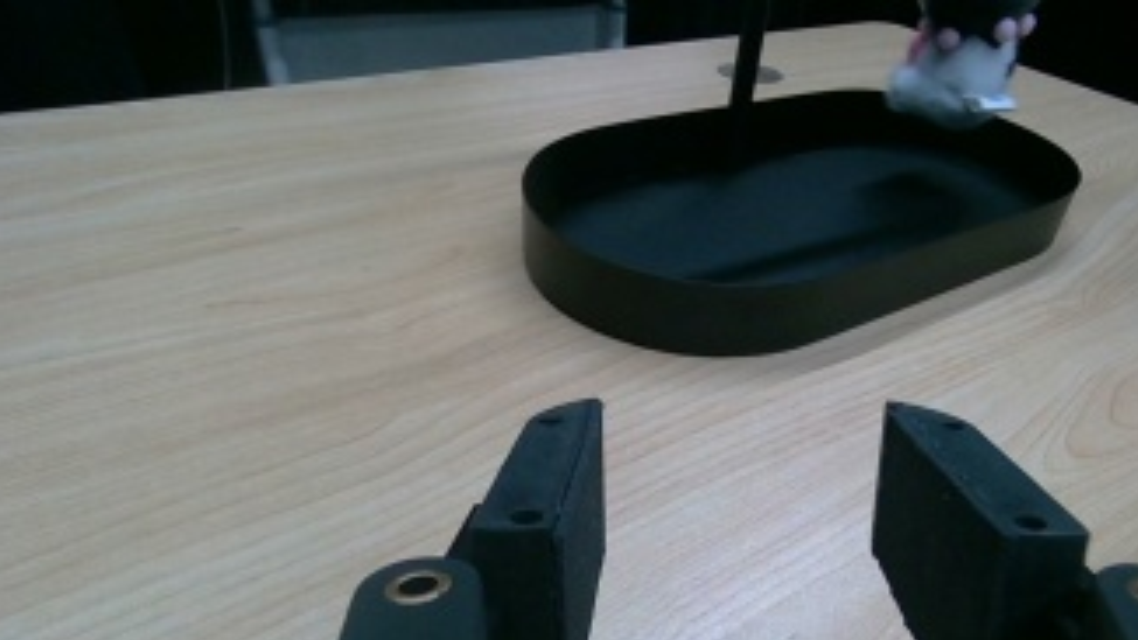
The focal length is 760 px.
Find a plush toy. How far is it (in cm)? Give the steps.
Location: (950, 78)
Endpoints: (913, 44), (1011, 69)
Apparent size = sqrt((1011 - 913)**2 + (69 - 44)**2) = 101 px
True size ~ 4.9 cm
Distance from the camera = focal length * true size / apparent size = 760 * 4.9 / 101 = 36.9 cm
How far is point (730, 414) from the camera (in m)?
0.257
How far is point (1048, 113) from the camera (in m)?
0.549
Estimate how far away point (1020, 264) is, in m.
0.359
